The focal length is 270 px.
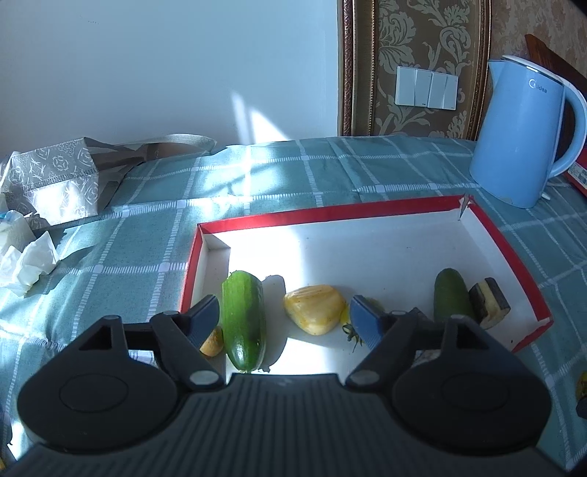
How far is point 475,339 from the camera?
6.8 centimetres

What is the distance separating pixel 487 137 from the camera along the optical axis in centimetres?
32.7

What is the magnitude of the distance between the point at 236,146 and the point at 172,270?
0.285 meters

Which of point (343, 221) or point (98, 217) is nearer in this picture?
point (343, 221)

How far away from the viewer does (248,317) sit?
18.5 centimetres

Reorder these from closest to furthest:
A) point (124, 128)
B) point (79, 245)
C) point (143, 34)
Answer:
point (79, 245), point (143, 34), point (124, 128)

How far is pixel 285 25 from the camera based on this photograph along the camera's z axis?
1.465ft

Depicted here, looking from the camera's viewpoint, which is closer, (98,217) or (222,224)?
(222,224)

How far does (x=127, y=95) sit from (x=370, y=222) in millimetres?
591

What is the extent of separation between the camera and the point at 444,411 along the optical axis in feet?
0.143

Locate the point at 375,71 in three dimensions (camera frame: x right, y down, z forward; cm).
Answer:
(18.3, -32.4, 45.9)

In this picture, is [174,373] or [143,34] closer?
[174,373]

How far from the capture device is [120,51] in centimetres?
42.5

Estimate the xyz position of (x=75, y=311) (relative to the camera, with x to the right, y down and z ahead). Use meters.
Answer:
(-0.219, 0.083, 0.216)

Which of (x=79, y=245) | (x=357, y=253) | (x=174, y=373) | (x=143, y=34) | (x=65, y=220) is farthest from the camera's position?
(x=143, y=34)

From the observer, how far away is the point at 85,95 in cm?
46.9

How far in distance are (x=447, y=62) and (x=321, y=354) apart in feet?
2.097

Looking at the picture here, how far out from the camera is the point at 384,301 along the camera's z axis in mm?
220

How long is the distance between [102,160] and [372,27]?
0.535 m

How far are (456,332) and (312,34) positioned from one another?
589 mm

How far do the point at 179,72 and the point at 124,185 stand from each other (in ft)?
0.956

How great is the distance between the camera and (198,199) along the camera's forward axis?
1.129 feet

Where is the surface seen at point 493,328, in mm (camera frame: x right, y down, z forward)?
(189, 87, 181)
